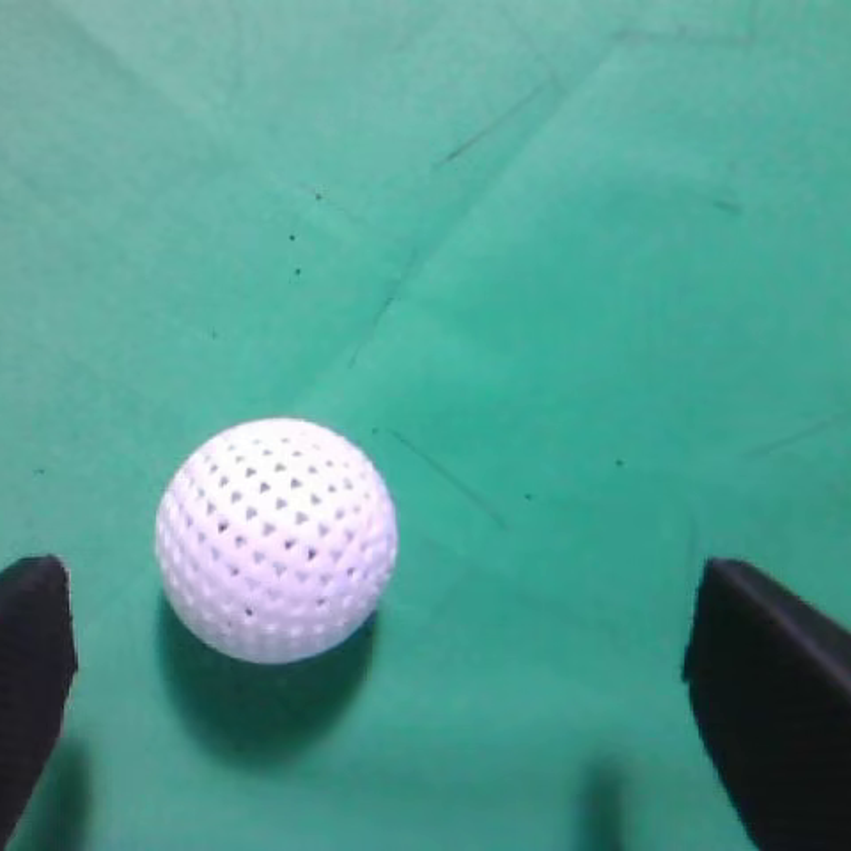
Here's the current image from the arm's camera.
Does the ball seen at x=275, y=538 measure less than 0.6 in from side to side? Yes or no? no
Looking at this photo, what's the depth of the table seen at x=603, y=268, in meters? 0.184
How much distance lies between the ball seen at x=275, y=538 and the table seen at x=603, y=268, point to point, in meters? 0.099
